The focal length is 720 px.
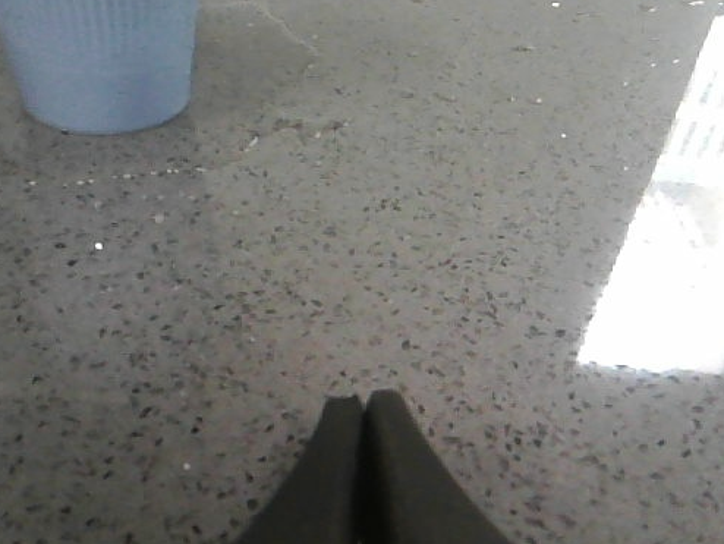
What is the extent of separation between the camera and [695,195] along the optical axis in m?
0.26

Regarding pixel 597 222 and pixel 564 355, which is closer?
pixel 564 355

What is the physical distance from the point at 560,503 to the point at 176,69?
0.605 feet

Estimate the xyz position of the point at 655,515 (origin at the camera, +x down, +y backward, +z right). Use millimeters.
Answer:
(51, -152, 61)

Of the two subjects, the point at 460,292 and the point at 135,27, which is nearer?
the point at 460,292

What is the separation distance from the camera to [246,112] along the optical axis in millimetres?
271

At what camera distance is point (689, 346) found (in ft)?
0.64

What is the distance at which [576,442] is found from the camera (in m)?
0.16

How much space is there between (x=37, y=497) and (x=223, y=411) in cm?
3.9

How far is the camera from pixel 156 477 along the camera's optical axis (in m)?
0.15

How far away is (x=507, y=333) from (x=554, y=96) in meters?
0.16

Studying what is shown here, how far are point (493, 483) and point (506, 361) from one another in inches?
1.47

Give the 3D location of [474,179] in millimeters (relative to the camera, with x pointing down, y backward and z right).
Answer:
(-32, -250, 39)

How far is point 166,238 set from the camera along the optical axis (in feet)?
0.68

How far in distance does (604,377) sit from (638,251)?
0.06 meters

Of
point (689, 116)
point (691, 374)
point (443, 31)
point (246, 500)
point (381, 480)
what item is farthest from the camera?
point (443, 31)

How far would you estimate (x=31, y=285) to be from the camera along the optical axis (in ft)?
0.61

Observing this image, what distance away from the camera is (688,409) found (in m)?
0.18

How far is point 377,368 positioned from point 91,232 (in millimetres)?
92

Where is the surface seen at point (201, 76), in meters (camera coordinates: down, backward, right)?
(-0.079, -0.291, -0.065)

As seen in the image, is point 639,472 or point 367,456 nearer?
point 367,456

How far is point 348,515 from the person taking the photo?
3.18 inches

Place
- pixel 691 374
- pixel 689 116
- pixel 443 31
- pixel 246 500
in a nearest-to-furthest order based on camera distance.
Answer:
1. pixel 246 500
2. pixel 691 374
3. pixel 689 116
4. pixel 443 31
